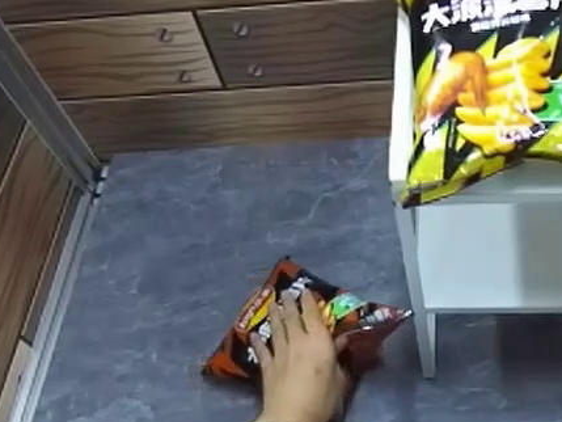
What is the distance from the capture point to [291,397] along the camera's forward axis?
0.63m

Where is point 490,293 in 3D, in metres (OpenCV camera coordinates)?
(0.192, 0.076, 0.632)

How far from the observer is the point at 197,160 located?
1.05 metres

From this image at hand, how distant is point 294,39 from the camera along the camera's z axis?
2.875ft

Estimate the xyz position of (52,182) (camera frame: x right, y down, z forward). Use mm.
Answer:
(-309, -37, 1051)

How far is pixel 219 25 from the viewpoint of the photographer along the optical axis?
87.1cm

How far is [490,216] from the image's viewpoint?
2.246ft

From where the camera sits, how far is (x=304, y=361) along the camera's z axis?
657 millimetres

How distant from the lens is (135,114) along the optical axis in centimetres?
103.2

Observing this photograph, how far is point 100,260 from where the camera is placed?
97.5cm

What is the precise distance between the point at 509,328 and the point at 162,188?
0.51 metres

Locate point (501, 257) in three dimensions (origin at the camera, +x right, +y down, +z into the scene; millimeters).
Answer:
(208, 43, 651)

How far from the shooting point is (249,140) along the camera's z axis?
1.05 meters
